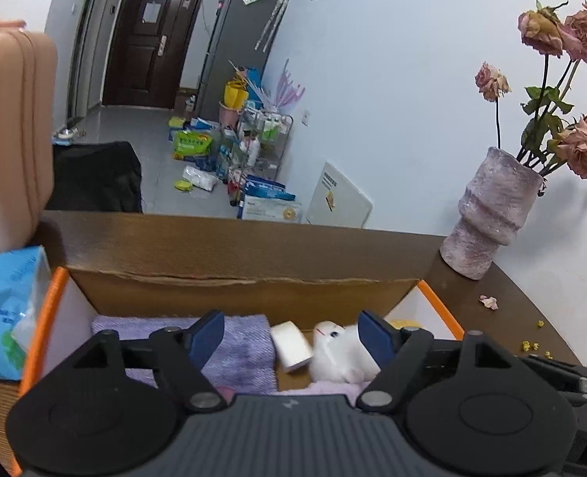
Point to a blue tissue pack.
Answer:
(8, 311)

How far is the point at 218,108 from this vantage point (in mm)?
2537

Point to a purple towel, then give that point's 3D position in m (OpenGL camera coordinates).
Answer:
(247,346), at (-0.034, -0.080, -0.205)

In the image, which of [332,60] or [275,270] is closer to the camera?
[275,270]

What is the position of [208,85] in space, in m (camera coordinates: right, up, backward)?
(-0.789, 1.423, -2.378)

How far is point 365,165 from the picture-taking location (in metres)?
1.154

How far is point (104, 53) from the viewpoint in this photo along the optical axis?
281.7cm

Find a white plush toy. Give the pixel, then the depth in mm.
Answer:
(339, 352), 211 mm

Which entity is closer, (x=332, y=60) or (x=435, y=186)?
(x=435, y=186)

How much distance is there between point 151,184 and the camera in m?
1.930

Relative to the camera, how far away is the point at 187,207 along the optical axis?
5.930 feet

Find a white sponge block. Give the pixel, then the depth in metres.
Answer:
(292, 346), 0.219 metres

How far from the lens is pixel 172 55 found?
335.2 centimetres

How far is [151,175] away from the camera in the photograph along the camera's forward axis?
204.7cm

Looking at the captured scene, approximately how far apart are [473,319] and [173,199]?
186.6 cm

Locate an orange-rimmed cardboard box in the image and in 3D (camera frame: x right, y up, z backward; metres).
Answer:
(247,291), at (-0.035, -0.040, -0.218)

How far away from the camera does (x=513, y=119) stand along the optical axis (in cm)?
56.2

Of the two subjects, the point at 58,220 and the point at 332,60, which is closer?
the point at 58,220

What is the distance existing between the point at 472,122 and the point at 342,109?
73.6 centimetres

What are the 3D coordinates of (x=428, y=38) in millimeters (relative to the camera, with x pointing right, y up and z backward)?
(492, 732, -799)

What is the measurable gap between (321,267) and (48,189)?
365 millimetres

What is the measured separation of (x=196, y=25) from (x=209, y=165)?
2.665 m
